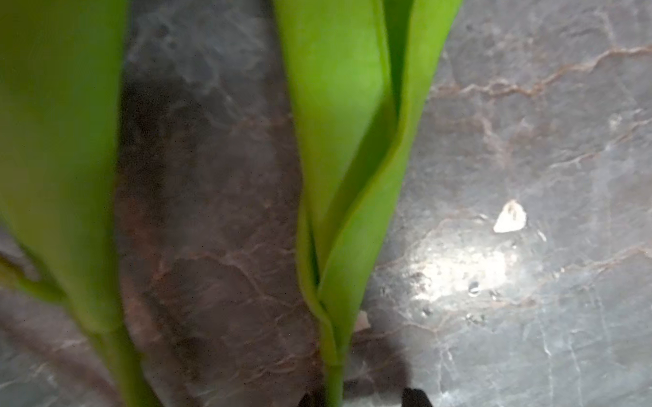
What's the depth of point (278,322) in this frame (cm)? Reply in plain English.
The camera is separated from point (278,322) by 8.8 cm.
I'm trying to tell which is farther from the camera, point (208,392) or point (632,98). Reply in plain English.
Between point (208,392) and point (632,98), the greater distance from the camera belongs to point (208,392).
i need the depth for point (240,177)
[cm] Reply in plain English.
The picture puts point (240,177) at a depth of 7.7 cm.
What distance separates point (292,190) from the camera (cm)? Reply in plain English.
In camera coordinates, point (292,190) has a depth of 7.8 cm.
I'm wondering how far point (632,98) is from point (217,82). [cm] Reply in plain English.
Straight-line distance, point (217,82) to point (632,98): 9.7 cm.
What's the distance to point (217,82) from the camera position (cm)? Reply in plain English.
The camera sees point (217,82) at a depth of 7.1 cm.
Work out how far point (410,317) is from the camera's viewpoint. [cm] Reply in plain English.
Point (410,317) lies at roughly 8.8 cm from the camera.
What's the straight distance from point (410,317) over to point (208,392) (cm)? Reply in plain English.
Measured in 3D, the distance from point (410,317) to point (208,392) is 6.0 cm.
